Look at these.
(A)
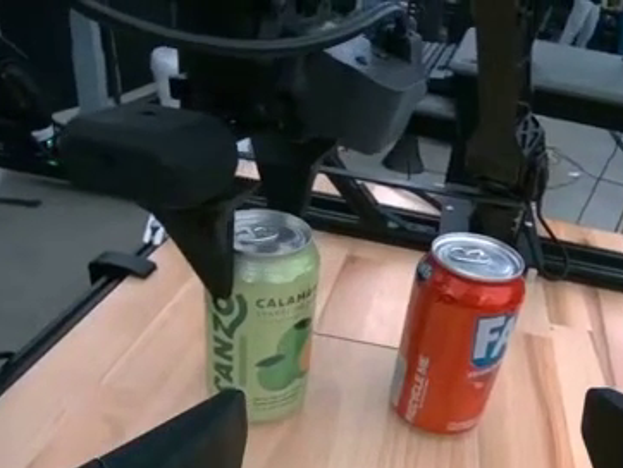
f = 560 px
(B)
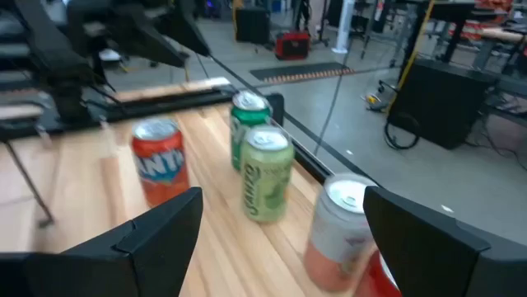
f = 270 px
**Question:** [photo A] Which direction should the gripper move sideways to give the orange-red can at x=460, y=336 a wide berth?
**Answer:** left

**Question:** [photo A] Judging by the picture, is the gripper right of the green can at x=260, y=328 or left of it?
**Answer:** right

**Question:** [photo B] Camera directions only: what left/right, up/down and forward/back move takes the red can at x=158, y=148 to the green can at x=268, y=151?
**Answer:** right: 131 millimeters, down: 3 millimeters and back: 10 millimeters

